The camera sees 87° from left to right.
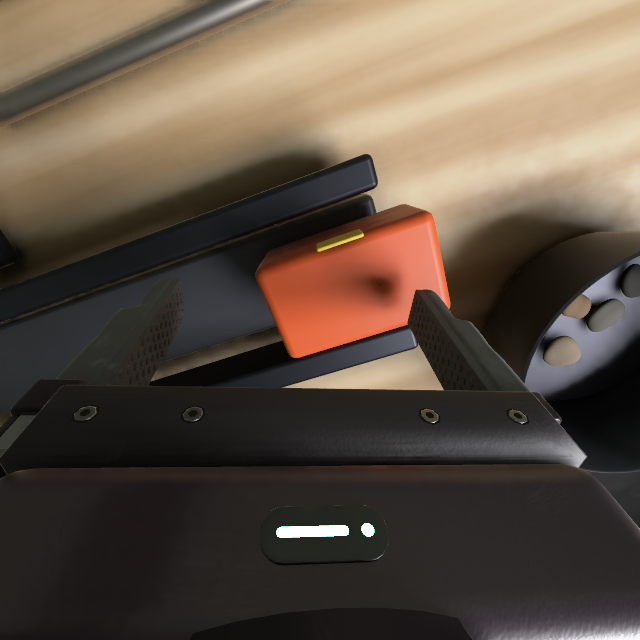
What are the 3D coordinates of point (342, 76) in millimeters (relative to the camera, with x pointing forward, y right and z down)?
(227, 15, -166)

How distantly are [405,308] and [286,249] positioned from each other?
79 mm

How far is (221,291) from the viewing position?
0.261 m

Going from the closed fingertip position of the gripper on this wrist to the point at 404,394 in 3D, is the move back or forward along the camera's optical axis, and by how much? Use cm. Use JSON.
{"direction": "back", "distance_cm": 8.5}

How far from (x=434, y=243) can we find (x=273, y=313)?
94mm

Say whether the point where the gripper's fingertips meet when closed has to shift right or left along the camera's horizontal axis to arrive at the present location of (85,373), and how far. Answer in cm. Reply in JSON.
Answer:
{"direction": "left", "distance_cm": 5.7}

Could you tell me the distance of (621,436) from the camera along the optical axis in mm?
288

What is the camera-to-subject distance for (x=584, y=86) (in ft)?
0.756

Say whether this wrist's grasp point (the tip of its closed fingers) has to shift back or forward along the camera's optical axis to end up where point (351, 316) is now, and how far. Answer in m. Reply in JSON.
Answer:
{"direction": "forward", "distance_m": 0.025}

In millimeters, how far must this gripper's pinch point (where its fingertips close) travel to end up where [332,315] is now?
30

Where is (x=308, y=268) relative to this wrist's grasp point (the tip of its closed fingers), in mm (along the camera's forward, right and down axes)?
(13, 3, -19)

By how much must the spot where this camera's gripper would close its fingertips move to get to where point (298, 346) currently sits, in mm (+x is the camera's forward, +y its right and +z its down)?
(32, -3, 24)

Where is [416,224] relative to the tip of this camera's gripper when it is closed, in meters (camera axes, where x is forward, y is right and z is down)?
(0.005, 0.058, -0.040)

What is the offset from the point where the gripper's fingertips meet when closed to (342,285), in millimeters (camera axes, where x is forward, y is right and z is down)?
(17, 21, -10)

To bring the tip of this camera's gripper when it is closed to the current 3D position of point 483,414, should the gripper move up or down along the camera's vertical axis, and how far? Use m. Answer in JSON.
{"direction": "down", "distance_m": 0.030}

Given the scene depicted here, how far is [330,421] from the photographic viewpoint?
0.070m

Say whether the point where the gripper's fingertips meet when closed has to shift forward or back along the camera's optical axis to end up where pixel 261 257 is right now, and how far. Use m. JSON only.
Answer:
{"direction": "forward", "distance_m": 0.087}

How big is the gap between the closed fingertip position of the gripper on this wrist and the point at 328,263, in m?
0.028

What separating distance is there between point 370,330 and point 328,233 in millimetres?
64

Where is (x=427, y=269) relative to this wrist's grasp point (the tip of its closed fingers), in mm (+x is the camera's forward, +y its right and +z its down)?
(14, 66, -18)
